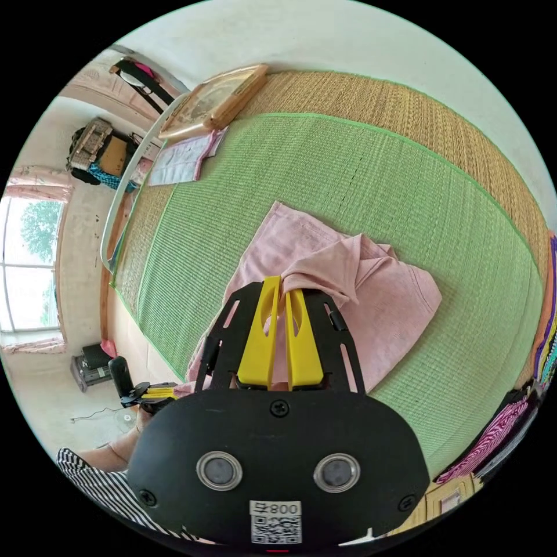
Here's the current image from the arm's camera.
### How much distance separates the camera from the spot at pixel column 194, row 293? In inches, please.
12.5 in.

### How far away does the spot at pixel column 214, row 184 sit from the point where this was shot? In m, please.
0.304 m.

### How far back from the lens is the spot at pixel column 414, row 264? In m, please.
0.191 m.

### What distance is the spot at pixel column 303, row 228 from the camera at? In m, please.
0.239 m.

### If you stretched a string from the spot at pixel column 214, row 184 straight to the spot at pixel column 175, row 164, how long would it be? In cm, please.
21.0 cm.

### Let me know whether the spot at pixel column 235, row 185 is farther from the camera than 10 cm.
Yes.

